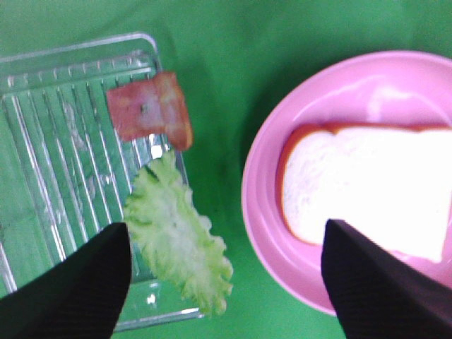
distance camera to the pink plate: 10.2 in.
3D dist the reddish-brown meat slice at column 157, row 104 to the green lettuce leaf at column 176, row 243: 4.1 in.
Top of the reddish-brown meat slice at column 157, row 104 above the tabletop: 3.6 in.
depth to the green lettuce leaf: 10.2 in.
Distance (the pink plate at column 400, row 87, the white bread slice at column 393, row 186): 2.8 in.
